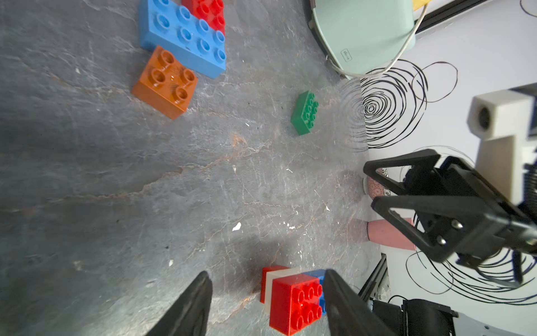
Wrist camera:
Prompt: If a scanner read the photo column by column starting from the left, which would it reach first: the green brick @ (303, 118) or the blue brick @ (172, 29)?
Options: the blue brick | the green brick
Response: the blue brick

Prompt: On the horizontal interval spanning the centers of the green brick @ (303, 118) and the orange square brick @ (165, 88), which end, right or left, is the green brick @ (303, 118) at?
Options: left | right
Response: right

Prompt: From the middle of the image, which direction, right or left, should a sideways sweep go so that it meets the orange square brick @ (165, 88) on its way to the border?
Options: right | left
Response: left

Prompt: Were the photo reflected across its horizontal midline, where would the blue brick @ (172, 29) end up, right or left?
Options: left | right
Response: left

